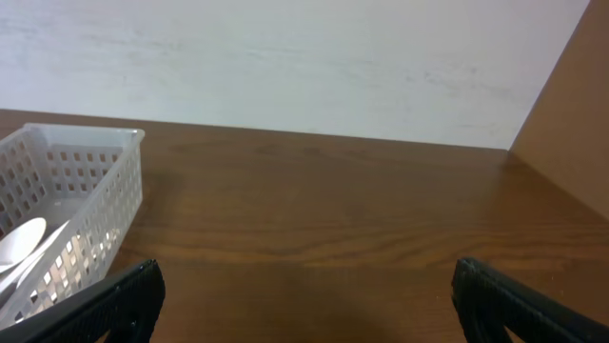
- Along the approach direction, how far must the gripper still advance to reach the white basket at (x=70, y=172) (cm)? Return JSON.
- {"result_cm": 24.7}
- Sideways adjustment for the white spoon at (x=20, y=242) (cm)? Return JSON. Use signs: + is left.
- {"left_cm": 26.4}
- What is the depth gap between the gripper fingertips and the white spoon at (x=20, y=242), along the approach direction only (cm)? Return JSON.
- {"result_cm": 15.8}
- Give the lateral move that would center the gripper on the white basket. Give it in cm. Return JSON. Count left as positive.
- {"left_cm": 26.9}
